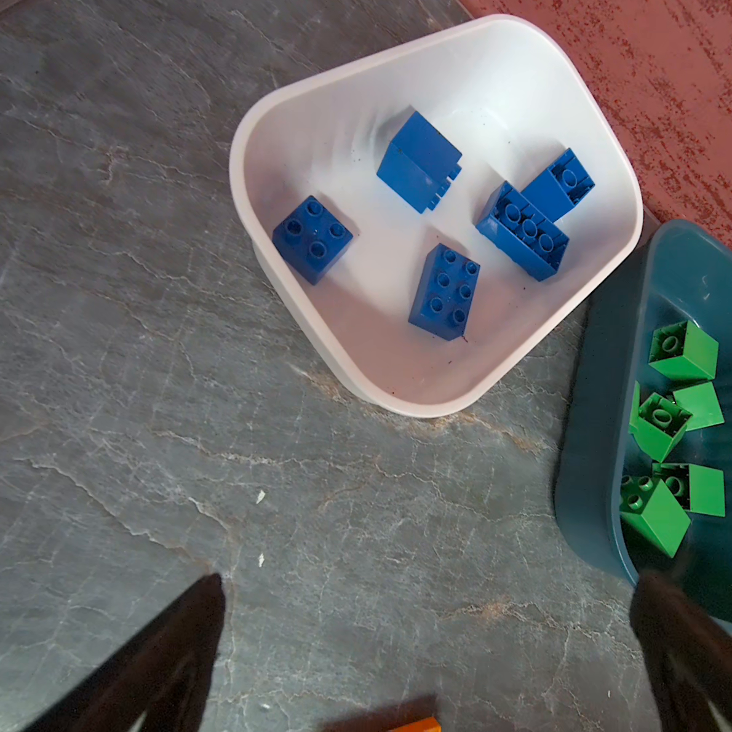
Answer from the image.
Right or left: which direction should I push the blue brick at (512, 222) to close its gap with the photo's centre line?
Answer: left
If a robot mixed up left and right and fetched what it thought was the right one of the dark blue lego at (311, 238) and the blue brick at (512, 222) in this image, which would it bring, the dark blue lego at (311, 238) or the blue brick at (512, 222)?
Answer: the dark blue lego
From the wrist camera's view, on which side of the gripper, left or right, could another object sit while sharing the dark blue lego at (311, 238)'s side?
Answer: left
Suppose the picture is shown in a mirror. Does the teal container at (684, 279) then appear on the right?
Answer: no
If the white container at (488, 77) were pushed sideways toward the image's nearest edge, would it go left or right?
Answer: right
